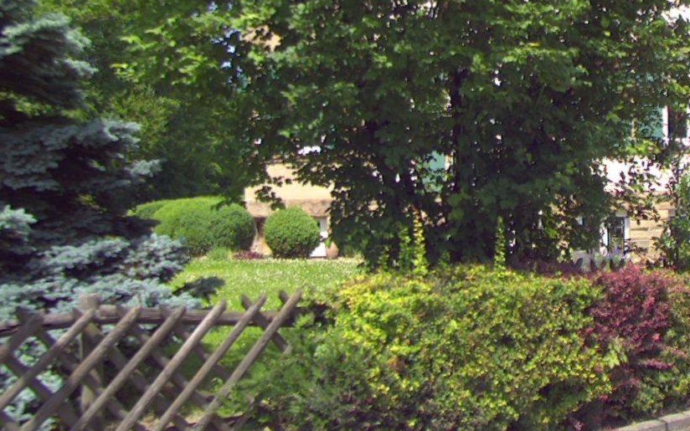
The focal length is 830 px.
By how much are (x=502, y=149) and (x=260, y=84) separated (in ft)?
5.17

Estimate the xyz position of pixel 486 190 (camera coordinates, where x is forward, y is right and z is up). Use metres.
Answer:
(4.80, 0.83, 0.14)

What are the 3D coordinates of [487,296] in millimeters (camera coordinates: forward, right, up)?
(4089, 714, -388)

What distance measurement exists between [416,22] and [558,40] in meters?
1.06

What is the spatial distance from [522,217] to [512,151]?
0.57 meters

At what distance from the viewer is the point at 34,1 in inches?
191

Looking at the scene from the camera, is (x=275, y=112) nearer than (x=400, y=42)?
No

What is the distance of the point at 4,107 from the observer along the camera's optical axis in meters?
6.04

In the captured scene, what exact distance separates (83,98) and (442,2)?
3246 mm

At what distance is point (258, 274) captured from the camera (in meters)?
12.1

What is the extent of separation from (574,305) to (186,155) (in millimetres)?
2472

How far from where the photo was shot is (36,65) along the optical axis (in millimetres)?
5237

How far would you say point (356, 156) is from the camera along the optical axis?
16.6 feet

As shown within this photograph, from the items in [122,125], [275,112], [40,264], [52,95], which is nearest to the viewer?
[275,112]

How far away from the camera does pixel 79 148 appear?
5743 millimetres

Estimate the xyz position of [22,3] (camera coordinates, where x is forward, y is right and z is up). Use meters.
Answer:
(4.67, -1.74, 1.11)

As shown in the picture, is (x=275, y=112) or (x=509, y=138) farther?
(x=509, y=138)

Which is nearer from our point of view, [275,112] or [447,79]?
[275,112]

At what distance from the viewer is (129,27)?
15.8ft

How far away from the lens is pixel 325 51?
164 inches

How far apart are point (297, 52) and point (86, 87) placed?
72.5 inches

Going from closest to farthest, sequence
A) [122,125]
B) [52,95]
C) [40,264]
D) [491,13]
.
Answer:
[491,13] < [40,264] < [52,95] < [122,125]

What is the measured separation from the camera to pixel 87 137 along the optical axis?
5046mm
